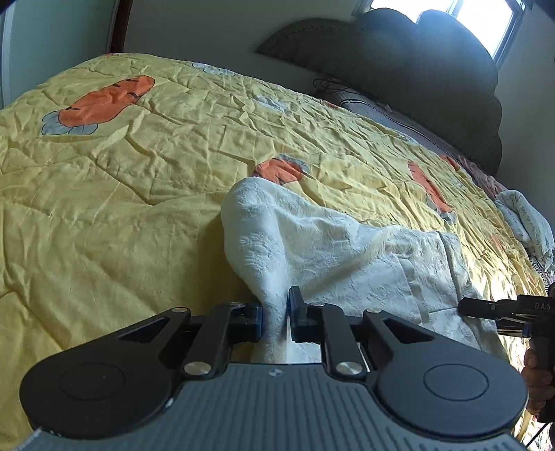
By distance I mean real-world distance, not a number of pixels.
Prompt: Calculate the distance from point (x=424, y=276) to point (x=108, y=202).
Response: 277 millimeters

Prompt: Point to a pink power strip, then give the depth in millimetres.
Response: not in frame

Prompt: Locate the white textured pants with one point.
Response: (x=312, y=243)

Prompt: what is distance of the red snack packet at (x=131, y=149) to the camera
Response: no red snack packet visible

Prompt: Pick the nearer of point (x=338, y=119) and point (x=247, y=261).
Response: point (x=247, y=261)

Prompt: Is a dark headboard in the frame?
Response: yes

